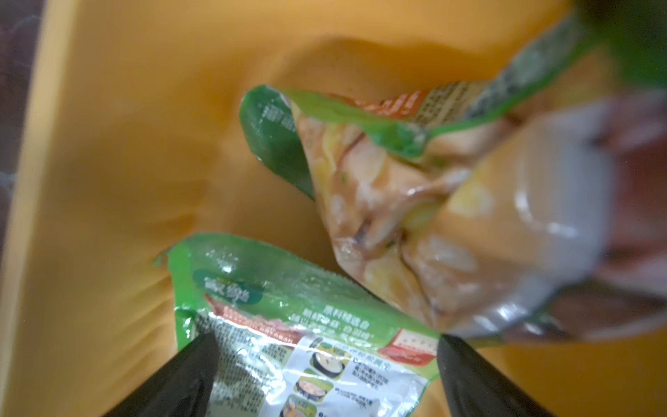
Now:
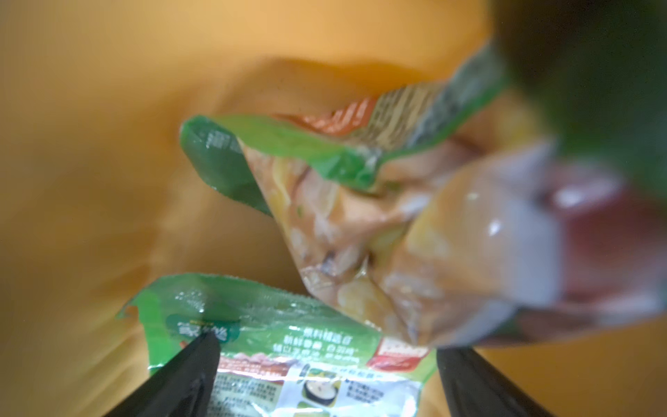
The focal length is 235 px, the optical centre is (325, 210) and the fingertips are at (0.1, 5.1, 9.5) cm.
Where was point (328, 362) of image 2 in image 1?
[341, 341]
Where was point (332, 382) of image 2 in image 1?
[340, 359]
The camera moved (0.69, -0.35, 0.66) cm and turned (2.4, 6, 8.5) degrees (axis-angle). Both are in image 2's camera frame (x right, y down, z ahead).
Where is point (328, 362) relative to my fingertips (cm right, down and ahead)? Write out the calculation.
Same point in image 1: (341, 341)
Lens distortion: small, but non-square pixels can throw off triangulation
Depth by eye: about 10.3 cm
Right of the camera: about 0.1 cm
Down from the camera: about 6.3 cm
From the fingertips = (right, down, depth) - fingertips = (0.1, 6.3, 10.3) - (0.1, 5.1, 9.5) = (0.0, 1.2, 0.8) cm
If I closed now, would that point be between the fingertips? maybe
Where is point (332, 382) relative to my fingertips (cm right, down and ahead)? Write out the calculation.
Same point in image 1: (340, 359)
Lens distortion: small, but non-square pixels can throw off triangulation
Depth by eye: about 11.1 cm
Right of the camera: about 0.3 cm
Down from the camera: about 7.6 cm
From the fingertips = (right, down, depth) - fingertips = (0.3, 7.6, 11.1) - (0.1, 5.1, 9.5) = (0.2, 2.5, 1.6) cm
If I closed now, would that point be between the fingertips? no
